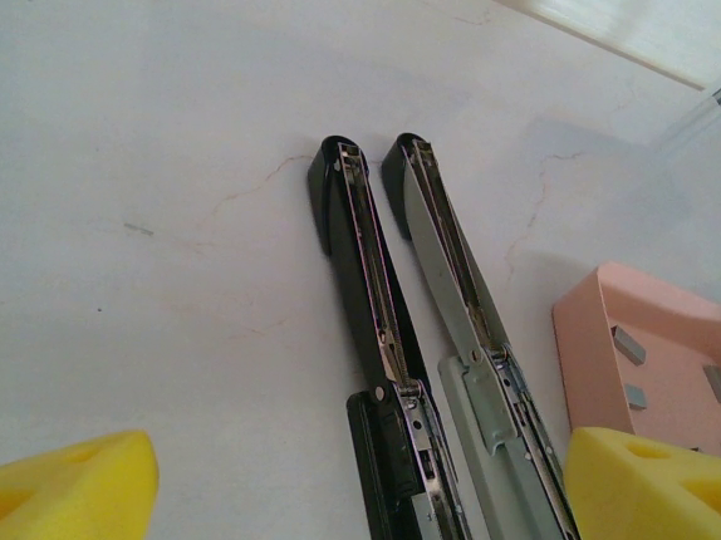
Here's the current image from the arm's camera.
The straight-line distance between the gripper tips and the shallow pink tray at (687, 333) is 0.349 metres.
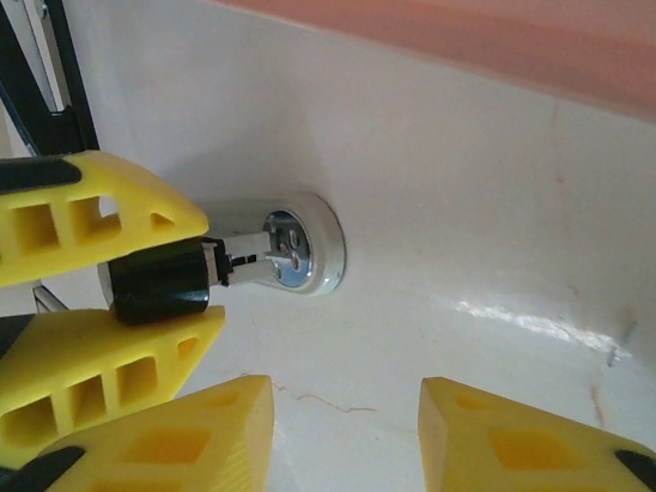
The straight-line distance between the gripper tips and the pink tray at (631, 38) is 0.086 metres.
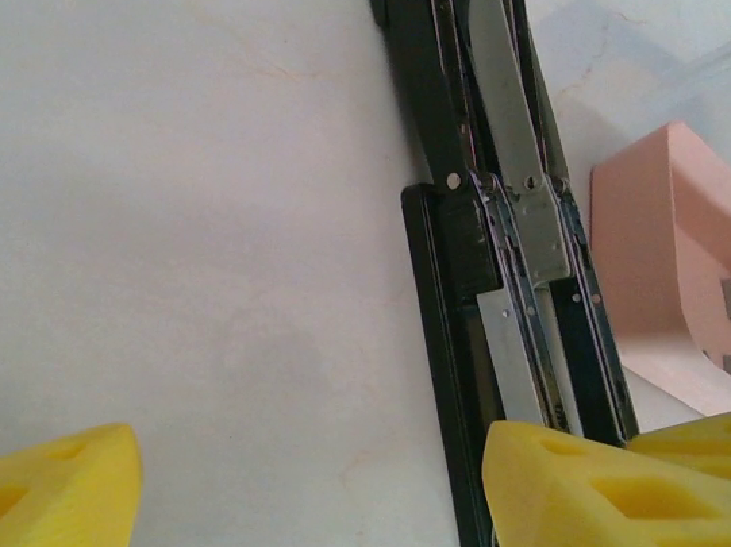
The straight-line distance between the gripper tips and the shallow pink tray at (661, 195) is 0.232 metres.
